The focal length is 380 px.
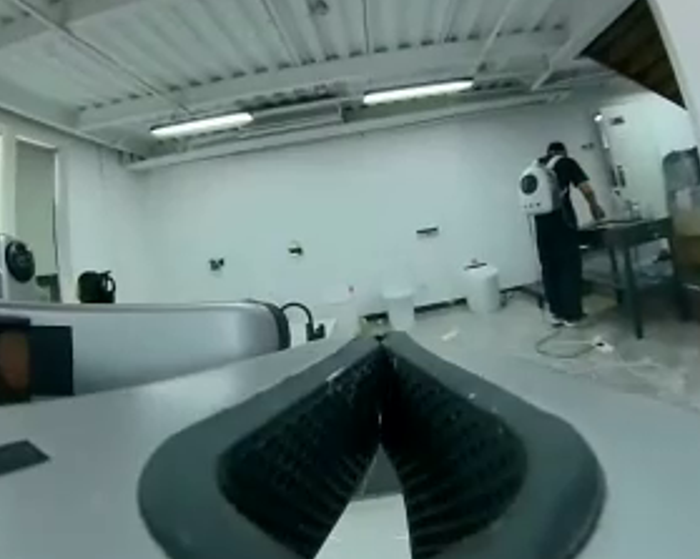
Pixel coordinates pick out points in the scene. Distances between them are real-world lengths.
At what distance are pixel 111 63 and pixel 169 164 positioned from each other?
7.085 feet

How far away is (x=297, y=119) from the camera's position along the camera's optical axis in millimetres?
4210

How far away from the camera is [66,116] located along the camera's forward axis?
3250 millimetres

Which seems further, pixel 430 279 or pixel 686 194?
pixel 430 279

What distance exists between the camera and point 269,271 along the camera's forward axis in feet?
16.233

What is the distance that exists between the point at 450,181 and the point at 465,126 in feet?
2.493

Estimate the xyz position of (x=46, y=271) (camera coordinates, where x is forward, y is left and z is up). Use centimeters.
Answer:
(365.4, 326.3, -12.8)

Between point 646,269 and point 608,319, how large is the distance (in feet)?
1.770

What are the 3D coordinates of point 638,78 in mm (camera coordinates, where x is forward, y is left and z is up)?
(3126, -3261, 2015)

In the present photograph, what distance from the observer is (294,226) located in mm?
4815

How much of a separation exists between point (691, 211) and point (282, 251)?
14.311 feet

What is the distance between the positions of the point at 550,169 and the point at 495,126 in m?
1.883

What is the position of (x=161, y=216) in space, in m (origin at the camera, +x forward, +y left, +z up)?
(4.861, 2.538, 0.730)

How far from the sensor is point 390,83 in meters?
3.656

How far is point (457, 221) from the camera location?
15.426 feet

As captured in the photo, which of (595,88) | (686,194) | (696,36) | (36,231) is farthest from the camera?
(595,88)

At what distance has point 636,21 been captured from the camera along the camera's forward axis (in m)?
2.353

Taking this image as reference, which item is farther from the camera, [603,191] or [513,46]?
[603,191]

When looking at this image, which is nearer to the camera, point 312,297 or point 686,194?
point 686,194

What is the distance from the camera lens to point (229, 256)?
4.931 m

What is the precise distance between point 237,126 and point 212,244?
62.06 inches

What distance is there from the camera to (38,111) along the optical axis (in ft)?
9.510

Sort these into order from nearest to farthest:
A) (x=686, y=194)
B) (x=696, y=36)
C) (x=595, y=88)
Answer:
(x=696, y=36), (x=686, y=194), (x=595, y=88)
